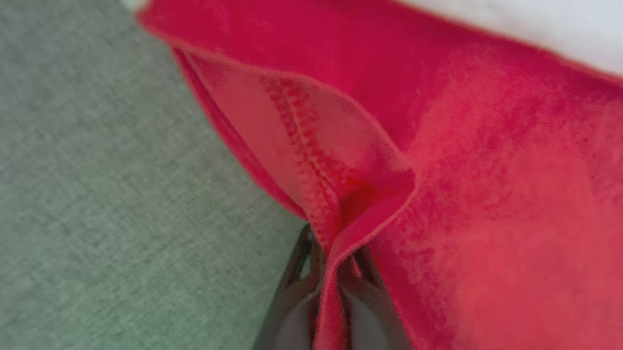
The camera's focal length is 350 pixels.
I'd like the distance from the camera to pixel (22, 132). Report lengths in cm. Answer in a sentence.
From the viewpoint of this photo, pixel (22, 132) is 8 centimeters away.
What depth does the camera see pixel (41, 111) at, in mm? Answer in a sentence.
Pixel (41, 111) lies at roughly 79 millimeters from the camera.
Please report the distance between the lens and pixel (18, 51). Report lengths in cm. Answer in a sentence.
From the lens, pixel (18, 51) is about 8 centimeters away.
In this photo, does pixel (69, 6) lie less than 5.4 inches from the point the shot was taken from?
yes
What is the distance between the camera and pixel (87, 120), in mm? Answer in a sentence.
From the viewpoint of this photo, pixel (87, 120) is 80 millimeters away.
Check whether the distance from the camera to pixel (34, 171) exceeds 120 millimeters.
no
